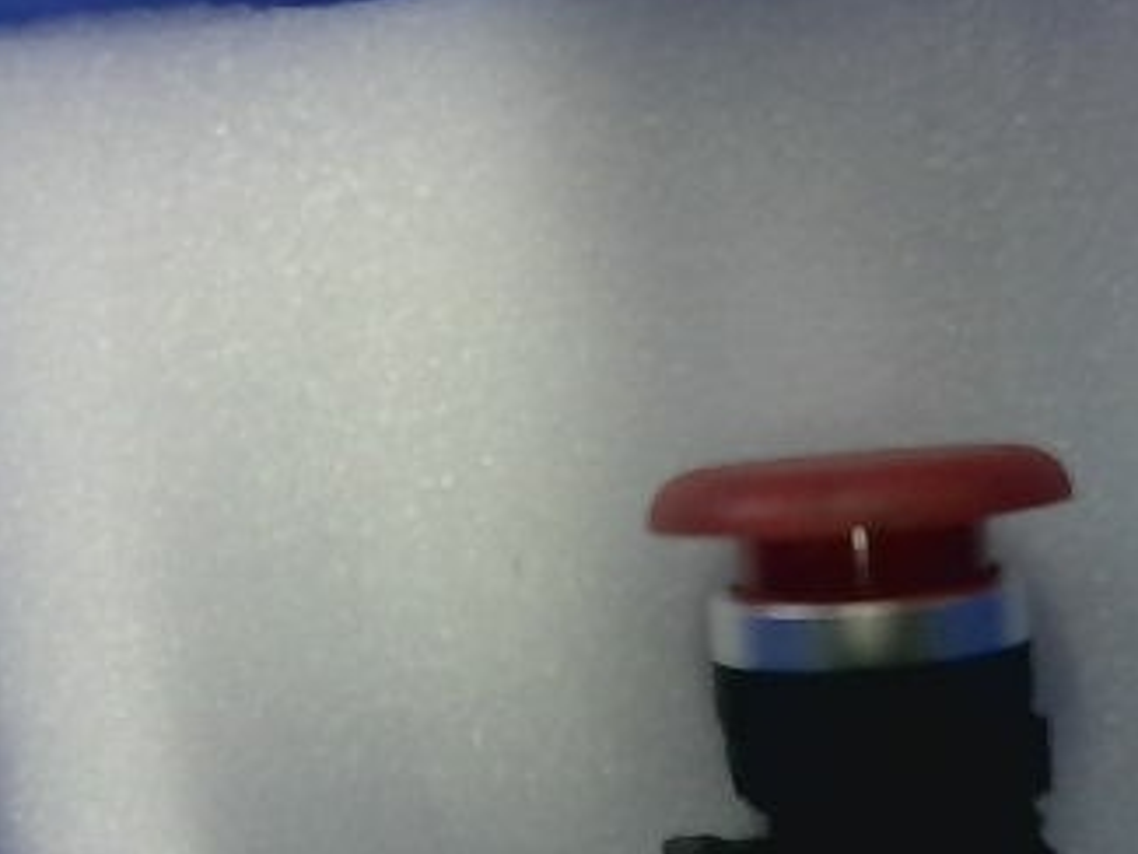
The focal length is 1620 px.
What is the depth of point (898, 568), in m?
0.140
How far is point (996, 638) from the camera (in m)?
0.142
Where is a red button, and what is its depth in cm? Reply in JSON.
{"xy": [856, 523], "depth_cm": 13.6}
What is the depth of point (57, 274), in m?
0.171
